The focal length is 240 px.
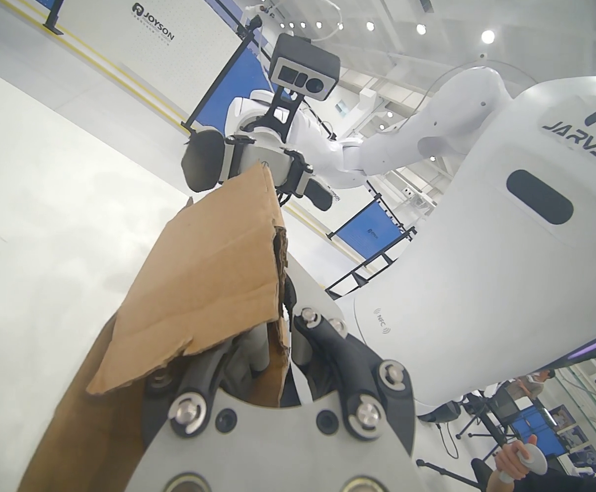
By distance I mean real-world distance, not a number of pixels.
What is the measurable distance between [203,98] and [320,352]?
3078 mm

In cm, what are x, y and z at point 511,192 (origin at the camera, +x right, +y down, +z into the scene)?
(21.5, -5.4, 24.4)

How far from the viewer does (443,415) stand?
87.13 inches

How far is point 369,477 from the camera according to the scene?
0.046 meters

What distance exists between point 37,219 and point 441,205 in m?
0.546

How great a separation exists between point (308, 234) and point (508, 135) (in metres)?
3.232

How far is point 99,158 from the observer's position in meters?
0.433

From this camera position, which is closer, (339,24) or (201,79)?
(201,79)

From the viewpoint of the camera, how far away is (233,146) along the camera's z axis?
0.788ft

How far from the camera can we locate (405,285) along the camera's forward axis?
341mm

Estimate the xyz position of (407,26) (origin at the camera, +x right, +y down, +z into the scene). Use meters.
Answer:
(2.058, -4.096, 4.392)

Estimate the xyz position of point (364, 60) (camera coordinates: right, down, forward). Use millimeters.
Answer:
(1564, -4344, 5586)

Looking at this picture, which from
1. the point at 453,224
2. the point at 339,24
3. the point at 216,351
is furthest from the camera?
the point at 339,24

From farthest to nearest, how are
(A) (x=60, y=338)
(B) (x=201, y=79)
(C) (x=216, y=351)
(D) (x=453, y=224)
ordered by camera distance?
(B) (x=201, y=79) → (D) (x=453, y=224) → (A) (x=60, y=338) → (C) (x=216, y=351)

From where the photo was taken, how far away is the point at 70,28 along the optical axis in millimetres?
1787

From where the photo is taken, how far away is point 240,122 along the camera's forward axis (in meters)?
0.333

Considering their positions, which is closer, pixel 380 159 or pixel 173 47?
pixel 380 159

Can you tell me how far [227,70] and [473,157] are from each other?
2846 millimetres

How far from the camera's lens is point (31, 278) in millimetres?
226

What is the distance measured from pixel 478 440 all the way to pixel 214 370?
4.489m

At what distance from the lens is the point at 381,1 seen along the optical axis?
428.2 cm

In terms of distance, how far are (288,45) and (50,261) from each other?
36.5 cm

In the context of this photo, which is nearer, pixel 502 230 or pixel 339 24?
pixel 502 230
